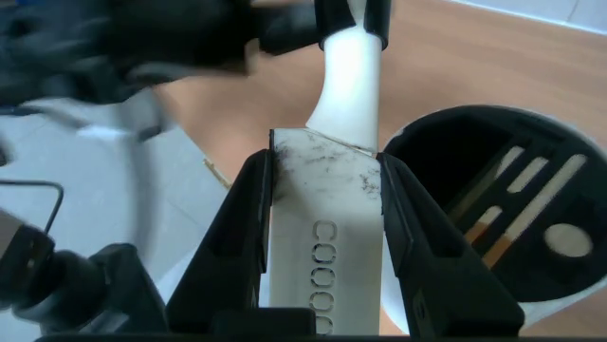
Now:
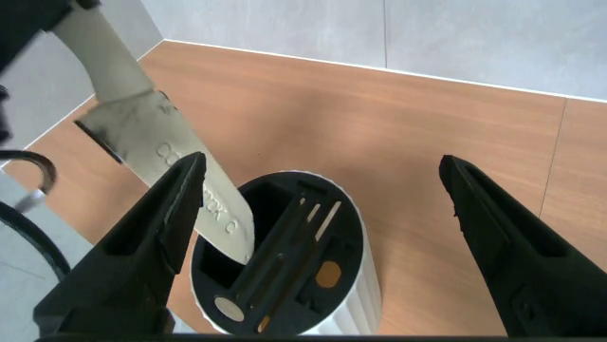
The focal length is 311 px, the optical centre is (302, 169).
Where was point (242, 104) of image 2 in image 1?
hidden
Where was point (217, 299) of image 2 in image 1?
hidden
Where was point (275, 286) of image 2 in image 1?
[490, 237]
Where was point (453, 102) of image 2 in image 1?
out of view
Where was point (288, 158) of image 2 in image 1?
[421, 109]
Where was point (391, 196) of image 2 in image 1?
hidden
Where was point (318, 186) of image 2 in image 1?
[550, 130]
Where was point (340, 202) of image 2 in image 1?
[583, 156]
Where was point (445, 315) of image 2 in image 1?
out of view
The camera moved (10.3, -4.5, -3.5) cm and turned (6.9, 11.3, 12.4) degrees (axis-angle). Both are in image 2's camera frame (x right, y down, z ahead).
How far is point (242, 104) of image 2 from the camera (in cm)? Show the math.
Same point in image 1: hidden, so can't triangulate
Depth by eye: about 76.9 cm
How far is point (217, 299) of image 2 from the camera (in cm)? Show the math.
Same point in image 1: hidden, so can't triangulate
Depth by eye: about 23.6 cm
